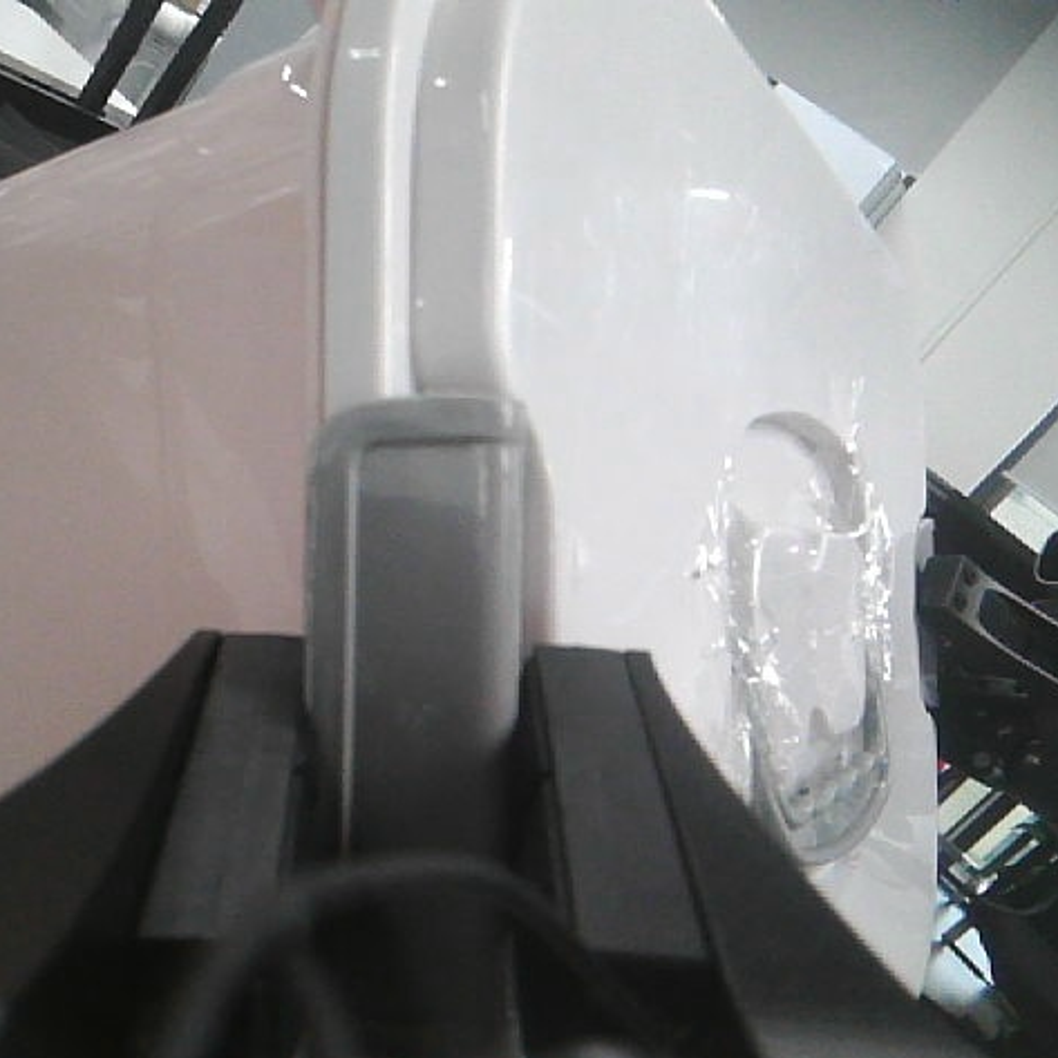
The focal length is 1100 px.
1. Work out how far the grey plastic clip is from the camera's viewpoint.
~9.9 cm
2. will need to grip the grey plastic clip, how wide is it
~1.9 cm
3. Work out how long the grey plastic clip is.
~4.1 cm
